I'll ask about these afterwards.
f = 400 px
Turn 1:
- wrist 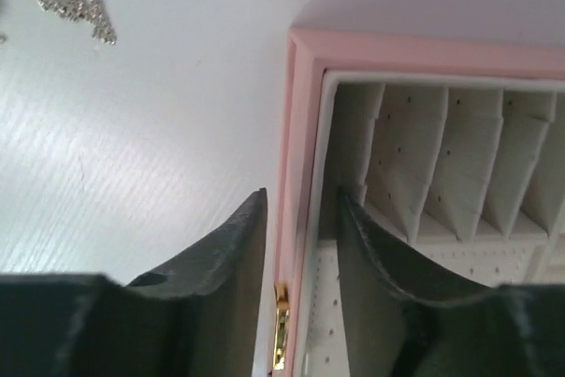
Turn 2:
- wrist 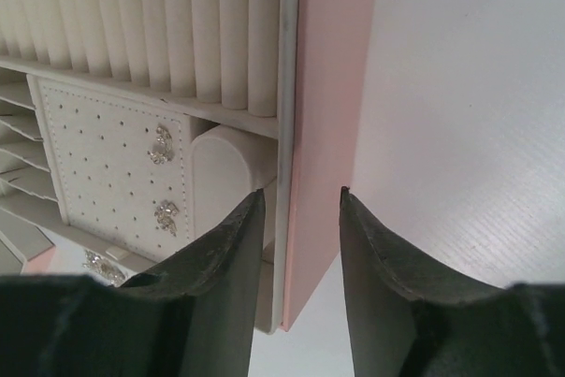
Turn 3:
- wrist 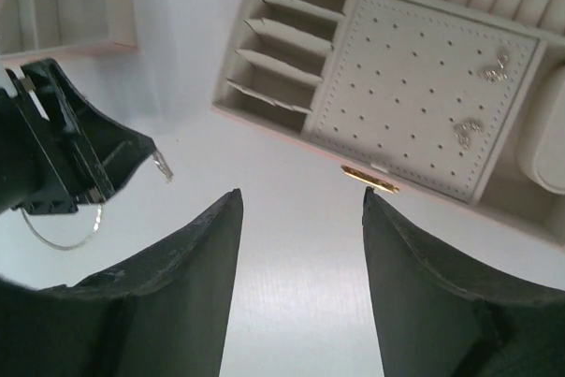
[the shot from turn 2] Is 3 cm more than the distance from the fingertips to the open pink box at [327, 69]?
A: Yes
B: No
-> B
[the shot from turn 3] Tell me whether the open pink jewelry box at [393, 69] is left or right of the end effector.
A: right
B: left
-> A
